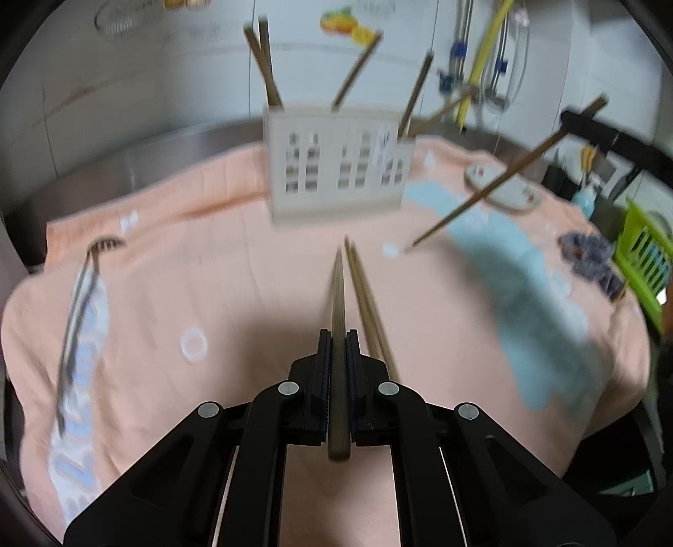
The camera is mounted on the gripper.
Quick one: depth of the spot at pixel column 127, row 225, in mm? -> 272 mm
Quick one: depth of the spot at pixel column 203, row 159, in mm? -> 297 mm
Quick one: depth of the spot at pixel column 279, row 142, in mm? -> 236 mm
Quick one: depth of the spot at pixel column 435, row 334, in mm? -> 217 mm
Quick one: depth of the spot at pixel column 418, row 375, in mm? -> 187 mm
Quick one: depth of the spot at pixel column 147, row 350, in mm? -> 170 mm
